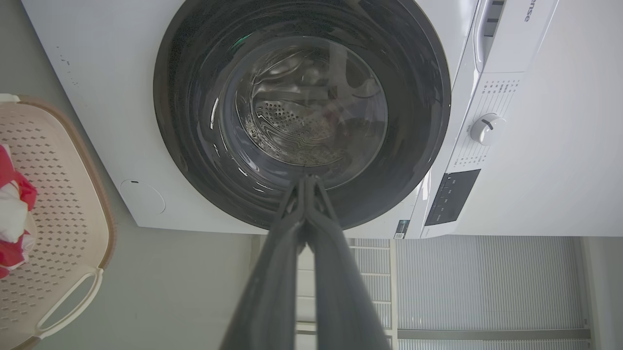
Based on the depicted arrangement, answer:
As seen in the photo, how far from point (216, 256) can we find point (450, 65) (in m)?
1.223

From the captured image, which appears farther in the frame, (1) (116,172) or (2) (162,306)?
(2) (162,306)

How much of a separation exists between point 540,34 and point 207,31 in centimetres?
51.0

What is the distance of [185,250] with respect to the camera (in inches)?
36.43

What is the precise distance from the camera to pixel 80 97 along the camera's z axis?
1.452ft

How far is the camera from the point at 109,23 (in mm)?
365

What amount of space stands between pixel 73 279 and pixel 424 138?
24.64 inches

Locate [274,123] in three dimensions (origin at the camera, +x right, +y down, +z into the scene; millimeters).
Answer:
(-75, -97, 503)

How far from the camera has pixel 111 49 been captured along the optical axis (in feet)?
1.275

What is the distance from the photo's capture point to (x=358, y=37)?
350 mm

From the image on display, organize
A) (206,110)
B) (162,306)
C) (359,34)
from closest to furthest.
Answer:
(359,34) < (206,110) < (162,306)

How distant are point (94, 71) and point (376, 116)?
51.8cm

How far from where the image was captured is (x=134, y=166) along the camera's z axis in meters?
0.526

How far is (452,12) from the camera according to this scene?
13.10 inches

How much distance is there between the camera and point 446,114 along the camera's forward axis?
379 millimetres

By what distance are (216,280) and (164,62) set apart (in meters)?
1.131

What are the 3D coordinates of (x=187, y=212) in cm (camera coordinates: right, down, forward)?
(-30.7, 10.8, 59.6)

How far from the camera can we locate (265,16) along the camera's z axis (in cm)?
33.6

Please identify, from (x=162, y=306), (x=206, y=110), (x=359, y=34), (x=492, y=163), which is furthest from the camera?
(x=162, y=306)

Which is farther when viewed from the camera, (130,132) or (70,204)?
(130,132)

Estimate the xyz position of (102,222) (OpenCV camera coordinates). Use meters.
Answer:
(-0.367, 0.094, 0.412)

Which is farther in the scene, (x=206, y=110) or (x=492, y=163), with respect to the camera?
(x=492, y=163)

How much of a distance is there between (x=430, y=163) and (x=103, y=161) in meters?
0.691
